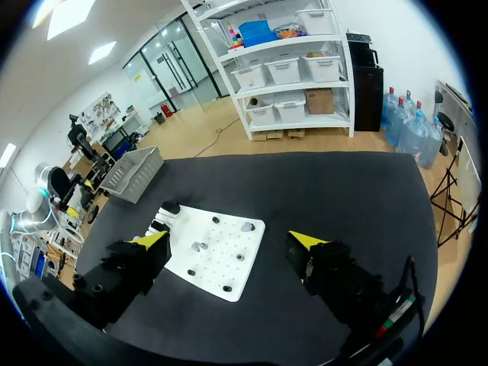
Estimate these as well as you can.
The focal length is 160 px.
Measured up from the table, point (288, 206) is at zero centimetres.
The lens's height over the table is twenty-seven centimetres.
